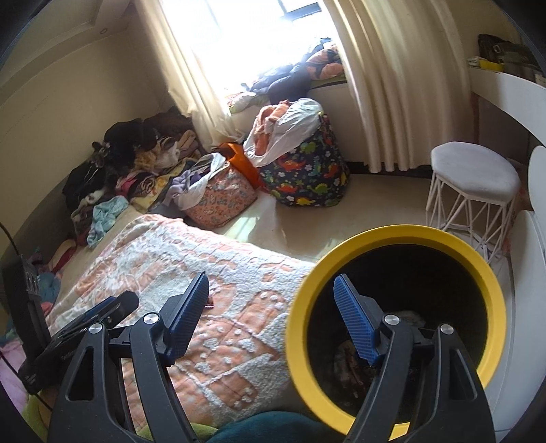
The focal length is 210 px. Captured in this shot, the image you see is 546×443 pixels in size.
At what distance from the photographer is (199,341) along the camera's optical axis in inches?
9.88

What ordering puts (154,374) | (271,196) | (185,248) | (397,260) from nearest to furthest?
(154,374) < (397,260) < (185,248) < (271,196)

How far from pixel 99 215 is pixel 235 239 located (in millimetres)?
1020

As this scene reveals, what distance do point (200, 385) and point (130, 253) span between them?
0.530m

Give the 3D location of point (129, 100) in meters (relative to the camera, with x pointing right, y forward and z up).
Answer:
(-1.730, 1.761, 1.499)

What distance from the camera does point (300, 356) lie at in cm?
17.8

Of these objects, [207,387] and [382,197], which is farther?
[382,197]

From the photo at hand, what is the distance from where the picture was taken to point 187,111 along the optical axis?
65.12 inches

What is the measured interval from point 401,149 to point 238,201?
3.694 feet

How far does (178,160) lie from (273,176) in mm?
965

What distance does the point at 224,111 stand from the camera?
1496 mm

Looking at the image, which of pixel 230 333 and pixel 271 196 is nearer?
pixel 230 333

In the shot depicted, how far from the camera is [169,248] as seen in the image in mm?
471

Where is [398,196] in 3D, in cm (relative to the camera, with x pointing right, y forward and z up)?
(72.8, 103.8, 15.7)

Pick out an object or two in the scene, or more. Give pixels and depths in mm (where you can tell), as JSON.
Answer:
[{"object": "white wire stool", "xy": [473, 184]}, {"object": "bin", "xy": [491, 283]}, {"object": "bedspread", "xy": [164, 245], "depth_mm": 495}]

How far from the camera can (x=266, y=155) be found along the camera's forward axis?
1.032m

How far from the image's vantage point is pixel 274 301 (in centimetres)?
28.4

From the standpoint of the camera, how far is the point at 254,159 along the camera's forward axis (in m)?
1.074
